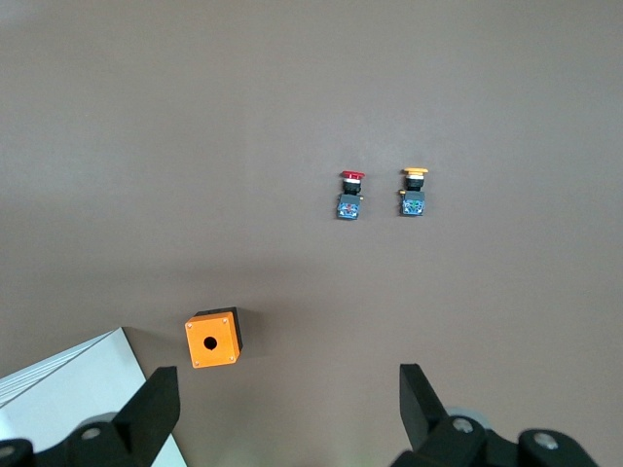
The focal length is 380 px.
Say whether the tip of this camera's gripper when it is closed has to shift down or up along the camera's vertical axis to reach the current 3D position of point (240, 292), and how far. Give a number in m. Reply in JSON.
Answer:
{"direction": "down", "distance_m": 0.041}

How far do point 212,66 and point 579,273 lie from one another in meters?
0.721

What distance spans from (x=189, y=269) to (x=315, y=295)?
0.226 metres

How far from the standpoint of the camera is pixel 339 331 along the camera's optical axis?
2.184 ft

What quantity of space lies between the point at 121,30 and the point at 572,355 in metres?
0.959

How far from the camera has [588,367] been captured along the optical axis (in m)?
0.664

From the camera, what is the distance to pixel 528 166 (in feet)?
2.072

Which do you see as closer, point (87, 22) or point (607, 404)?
point (87, 22)

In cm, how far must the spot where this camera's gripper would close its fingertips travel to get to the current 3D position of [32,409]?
44.0

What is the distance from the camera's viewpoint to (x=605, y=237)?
64.1cm

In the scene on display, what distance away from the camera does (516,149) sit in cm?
62.9

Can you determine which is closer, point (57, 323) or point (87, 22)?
point (87, 22)

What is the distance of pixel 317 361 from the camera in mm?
672

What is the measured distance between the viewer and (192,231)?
0.653 metres

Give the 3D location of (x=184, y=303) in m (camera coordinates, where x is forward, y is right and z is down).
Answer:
(0.665, -0.228, 0.120)

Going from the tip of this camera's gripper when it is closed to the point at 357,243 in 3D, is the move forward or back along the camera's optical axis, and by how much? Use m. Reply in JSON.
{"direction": "forward", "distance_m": 0.486}

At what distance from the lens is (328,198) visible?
2.109 feet

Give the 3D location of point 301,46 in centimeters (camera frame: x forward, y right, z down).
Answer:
(61.9, -2.1, -31.2)

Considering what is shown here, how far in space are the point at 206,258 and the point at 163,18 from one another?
0.406 meters

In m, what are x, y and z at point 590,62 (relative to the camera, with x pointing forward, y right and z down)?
(0.613, 0.454, -0.283)

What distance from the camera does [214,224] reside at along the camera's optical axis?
0.651 meters

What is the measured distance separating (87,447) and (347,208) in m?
0.539

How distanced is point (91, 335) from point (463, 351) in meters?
0.668

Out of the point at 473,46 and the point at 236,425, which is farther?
the point at 236,425

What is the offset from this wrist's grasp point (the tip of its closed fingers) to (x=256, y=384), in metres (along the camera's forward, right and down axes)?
(0.514, -0.092, 0.211)
